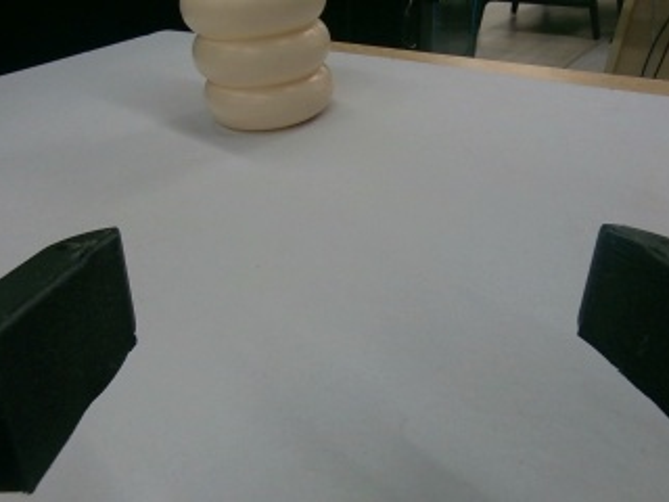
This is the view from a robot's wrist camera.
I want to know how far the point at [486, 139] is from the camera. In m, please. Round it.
0.30
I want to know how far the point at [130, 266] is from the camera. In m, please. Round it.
0.22
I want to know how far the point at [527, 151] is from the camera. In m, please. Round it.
0.28
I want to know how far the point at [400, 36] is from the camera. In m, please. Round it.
1.56
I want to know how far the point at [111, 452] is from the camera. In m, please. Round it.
0.15
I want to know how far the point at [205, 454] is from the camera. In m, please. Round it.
0.14
